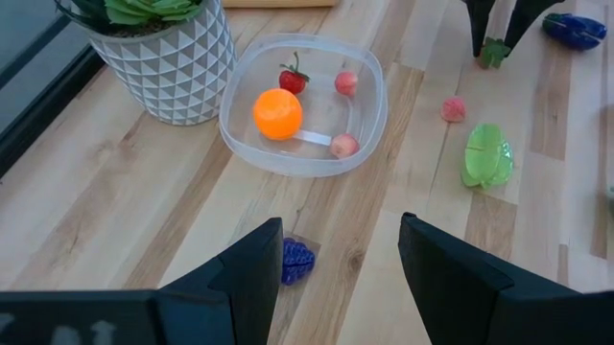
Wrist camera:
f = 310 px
Input: Left or right: which way must the jaws travel to line up with the orange fruit located at (278, 113)?
Output: Left.
Input: Camera-to-orange fruit located at (278, 113) range? Round it.
Output: 32 centimetres.
